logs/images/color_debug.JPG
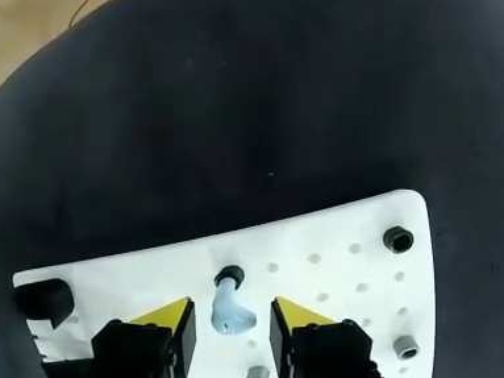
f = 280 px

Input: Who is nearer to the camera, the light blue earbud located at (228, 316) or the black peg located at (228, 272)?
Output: the light blue earbud
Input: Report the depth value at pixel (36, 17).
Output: ~45.1 in
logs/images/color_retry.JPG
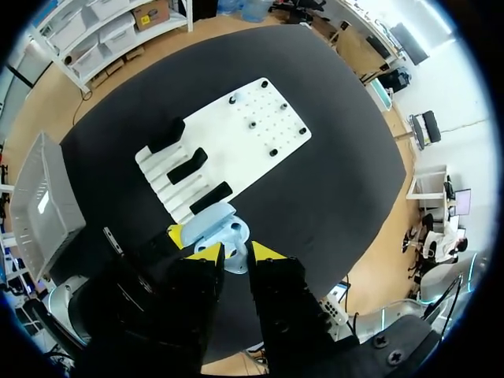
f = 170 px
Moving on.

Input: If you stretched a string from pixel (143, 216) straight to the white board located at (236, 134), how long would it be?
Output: ~8.4 in
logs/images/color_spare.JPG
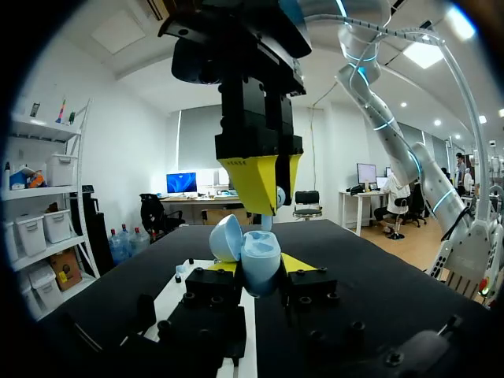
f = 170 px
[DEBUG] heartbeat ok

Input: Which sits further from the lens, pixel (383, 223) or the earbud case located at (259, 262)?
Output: pixel (383, 223)
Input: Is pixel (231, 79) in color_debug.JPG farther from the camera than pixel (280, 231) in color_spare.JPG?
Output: nope
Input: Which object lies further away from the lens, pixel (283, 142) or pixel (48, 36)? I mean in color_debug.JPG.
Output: pixel (48, 36)
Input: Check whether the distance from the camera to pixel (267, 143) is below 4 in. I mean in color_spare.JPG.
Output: yep
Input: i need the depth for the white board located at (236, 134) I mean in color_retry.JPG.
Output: ~10.8 in
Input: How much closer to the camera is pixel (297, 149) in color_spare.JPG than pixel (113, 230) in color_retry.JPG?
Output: 4.9 in
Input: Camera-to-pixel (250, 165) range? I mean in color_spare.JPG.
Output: ~2.9 in
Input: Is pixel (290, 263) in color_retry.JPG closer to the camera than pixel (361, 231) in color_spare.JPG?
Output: yep
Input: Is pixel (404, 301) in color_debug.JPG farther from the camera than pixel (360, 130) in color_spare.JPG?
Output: nope
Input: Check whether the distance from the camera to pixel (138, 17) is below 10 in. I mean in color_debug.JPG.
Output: yep
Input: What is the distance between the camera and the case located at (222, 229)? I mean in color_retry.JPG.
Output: ~5.0 in
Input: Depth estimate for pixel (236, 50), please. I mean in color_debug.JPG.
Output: ~5.3 in
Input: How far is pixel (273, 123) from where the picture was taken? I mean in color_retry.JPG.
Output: ~11.4 in
